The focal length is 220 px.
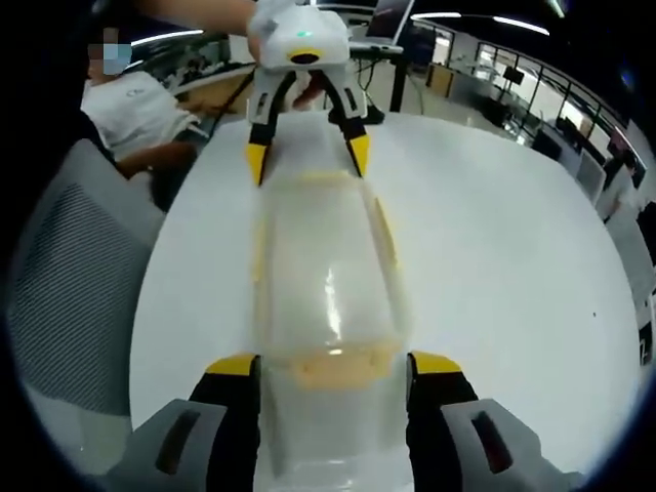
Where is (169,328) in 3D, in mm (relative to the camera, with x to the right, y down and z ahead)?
(-139, 64, 139)

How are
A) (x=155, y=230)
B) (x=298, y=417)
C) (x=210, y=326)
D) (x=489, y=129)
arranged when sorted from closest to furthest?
(x=298, y=417)
(x=210, y=326)
(x=155, y=230)
(x=489, y=129)

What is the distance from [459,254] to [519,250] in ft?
0.34

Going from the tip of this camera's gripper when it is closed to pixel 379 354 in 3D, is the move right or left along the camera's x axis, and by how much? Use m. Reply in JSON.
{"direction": "right", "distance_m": 0.022}

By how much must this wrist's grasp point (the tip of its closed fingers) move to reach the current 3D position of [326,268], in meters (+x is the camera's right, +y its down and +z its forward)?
(-0.016, -0.044, 0.047)

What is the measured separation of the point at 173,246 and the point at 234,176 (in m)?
0.12

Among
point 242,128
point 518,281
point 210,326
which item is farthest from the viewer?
point 242,128

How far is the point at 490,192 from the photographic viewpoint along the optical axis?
9.66 inches

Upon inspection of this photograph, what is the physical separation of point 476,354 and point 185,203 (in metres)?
0.34

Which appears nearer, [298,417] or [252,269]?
[298,417]

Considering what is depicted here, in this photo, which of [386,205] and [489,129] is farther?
[489,129]

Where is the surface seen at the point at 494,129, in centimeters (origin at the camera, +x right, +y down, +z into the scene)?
(282.9, -215.9, 251.0)

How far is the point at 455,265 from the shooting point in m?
0.18

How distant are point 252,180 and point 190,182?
103 millimetres

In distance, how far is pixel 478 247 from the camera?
189 mm

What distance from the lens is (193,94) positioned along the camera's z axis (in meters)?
1.11

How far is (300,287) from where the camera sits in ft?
0.54

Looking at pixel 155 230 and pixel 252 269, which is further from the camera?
pixel 155 230

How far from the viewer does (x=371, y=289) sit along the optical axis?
0.541ft

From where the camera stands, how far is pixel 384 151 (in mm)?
281

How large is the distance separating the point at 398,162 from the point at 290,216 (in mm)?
166

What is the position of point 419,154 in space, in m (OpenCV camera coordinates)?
(0.131, -0.149, 0.282)

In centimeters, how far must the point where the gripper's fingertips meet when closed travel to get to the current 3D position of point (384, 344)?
3.1

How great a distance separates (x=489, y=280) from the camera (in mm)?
168

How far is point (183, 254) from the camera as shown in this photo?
180 mm

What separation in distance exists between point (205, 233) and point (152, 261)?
73 millimetres

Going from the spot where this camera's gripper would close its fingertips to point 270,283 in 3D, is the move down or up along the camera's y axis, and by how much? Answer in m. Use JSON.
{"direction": "up", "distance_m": 0.032}
